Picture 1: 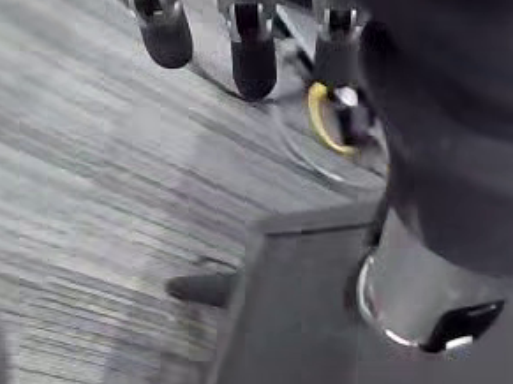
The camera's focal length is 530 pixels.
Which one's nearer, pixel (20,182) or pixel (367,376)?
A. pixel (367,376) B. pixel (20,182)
A

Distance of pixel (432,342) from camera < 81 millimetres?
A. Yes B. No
B

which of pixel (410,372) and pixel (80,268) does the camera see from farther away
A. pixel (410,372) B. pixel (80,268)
B

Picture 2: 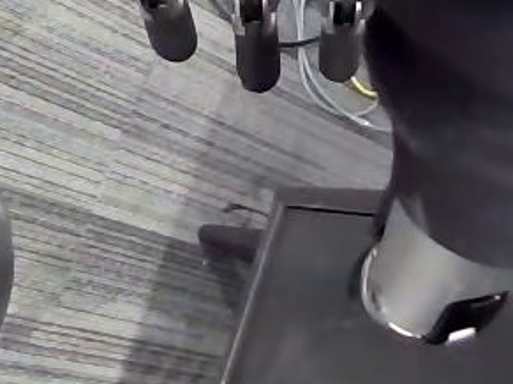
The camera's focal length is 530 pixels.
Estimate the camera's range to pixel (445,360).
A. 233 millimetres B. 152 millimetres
A

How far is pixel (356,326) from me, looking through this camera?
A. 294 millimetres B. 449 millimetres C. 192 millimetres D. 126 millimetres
A

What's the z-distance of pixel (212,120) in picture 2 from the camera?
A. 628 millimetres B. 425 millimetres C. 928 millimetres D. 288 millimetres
A

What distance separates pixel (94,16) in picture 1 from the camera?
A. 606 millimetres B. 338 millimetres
A

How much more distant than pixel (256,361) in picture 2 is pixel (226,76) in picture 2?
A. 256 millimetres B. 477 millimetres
A

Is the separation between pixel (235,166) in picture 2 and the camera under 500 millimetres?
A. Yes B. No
B

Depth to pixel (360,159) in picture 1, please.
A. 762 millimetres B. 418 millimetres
A

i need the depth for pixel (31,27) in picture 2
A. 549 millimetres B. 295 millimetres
A

